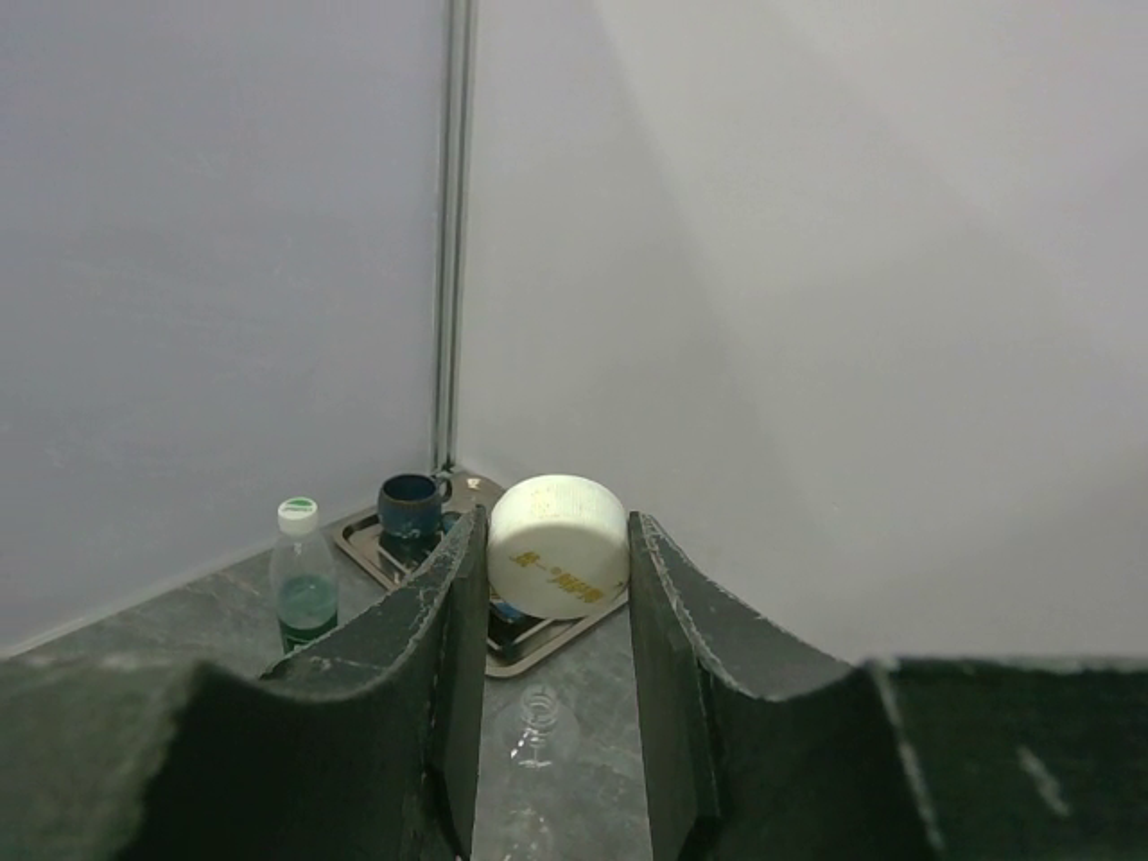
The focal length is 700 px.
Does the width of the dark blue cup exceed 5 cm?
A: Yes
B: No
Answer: A
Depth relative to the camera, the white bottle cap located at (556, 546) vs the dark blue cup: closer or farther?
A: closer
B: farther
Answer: A
